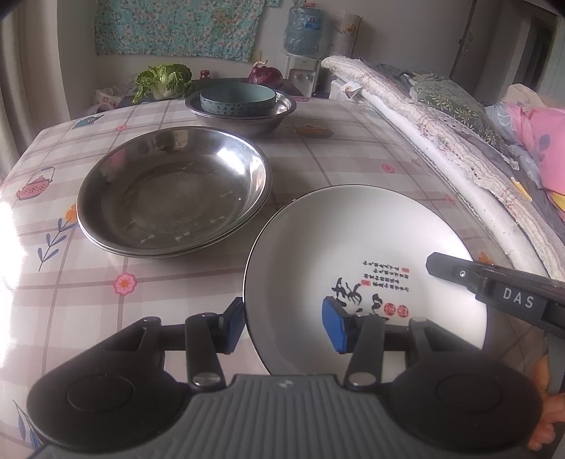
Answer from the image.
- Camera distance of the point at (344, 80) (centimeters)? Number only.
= 71.5
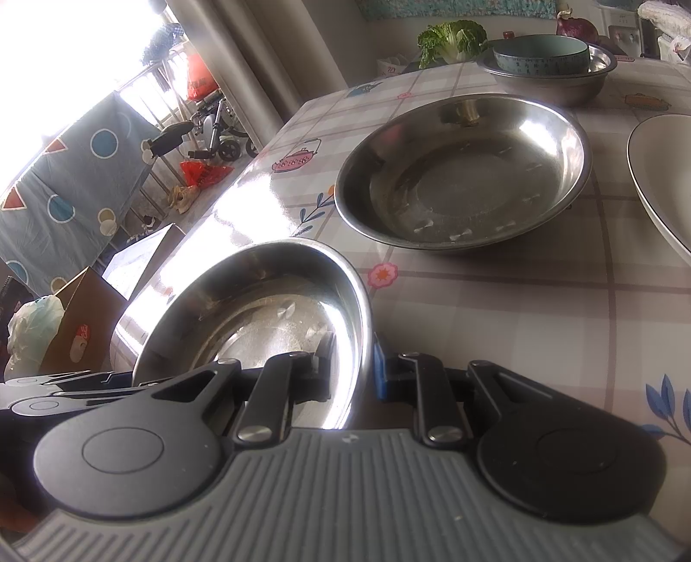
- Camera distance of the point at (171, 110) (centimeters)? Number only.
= 207.9
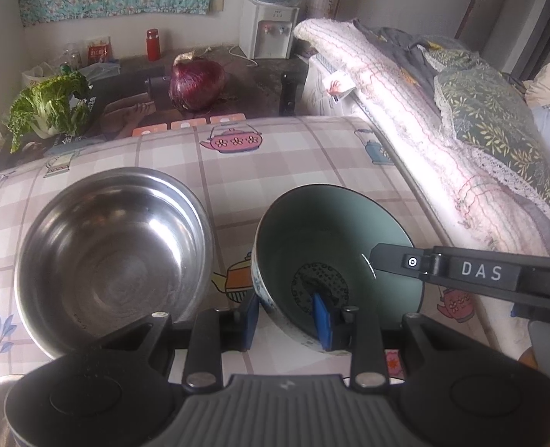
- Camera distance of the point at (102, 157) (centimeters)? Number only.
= 29.3
